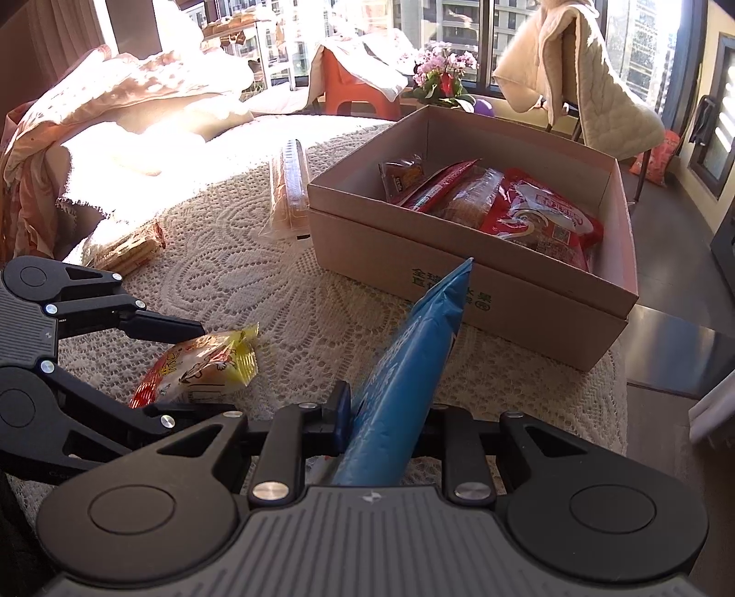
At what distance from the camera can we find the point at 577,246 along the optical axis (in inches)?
8.14

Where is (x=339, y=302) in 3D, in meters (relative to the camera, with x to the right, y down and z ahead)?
(-0.022, -0.005, 0.223)

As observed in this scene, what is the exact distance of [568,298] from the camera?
151 millimetres

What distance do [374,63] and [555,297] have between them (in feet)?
6.31

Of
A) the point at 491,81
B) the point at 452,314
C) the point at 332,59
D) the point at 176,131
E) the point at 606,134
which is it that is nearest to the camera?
the point at 452,314

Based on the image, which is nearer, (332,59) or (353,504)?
(353,504)

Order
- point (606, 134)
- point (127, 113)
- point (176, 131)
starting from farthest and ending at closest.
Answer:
point (606, 134)
point (176, 131)
point (127, 113)

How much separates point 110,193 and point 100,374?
272 mm

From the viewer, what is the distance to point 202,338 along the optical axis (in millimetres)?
182

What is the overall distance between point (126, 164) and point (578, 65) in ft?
4.62

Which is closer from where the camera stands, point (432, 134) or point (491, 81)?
point (432, 134)

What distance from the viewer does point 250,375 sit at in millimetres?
171

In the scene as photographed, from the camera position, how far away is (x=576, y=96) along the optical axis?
3.421 feet

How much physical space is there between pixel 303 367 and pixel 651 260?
1.43m

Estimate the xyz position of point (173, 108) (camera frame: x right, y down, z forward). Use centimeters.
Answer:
(-28.3, -28.7, 36.4)

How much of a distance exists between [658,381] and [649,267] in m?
0.54

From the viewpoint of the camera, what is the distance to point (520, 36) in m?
1.14

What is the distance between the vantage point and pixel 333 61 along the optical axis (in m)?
1.39

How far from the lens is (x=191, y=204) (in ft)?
1.07

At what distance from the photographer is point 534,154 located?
0.888 feet

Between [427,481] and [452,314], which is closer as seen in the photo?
[452,314]

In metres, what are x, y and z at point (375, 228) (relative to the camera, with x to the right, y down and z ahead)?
(0.002, -0.045, 0.188)

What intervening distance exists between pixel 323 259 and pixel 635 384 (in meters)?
0.90
